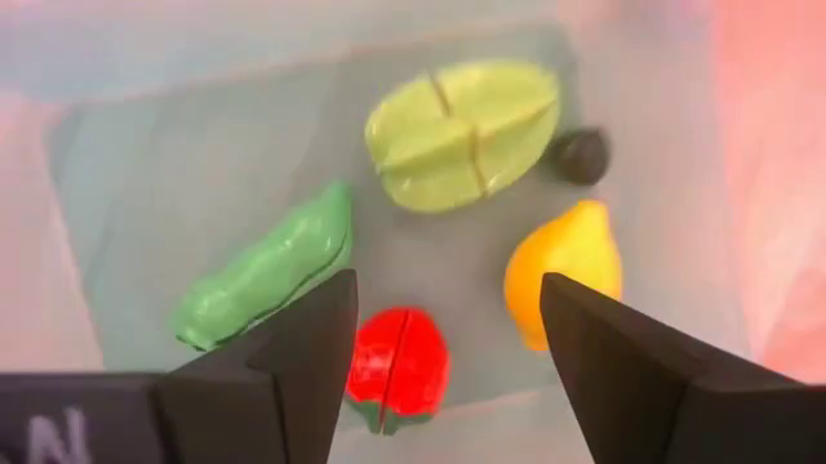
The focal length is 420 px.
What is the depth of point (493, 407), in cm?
18.8
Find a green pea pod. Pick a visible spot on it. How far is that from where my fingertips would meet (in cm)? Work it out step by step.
Where the fingertips would meet: at (451, 299), depth ≈ 10.9 cm
Green pea pod: at (300, 255), depth ≈ 15.4 cm
Ahead = object depth - fingertip depth = 15.4 - 10.9 = 4.5 cm
Right of the fingertips ≈ -5.2 cm
Down from the fingertips ≈ -0.8 cm
Distance = sqrt(ahead^2 + right^2 + down^2) = sqrt(4.5^2 + (-5.2)^2 + (-0.8)^2) = 6.9 cm
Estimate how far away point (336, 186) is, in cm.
16.8
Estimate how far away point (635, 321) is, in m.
0.077
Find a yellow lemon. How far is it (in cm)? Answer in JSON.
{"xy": [569, 246], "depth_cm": 14.1}
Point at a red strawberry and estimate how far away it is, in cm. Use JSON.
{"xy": [400, 369], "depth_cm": 15.2}
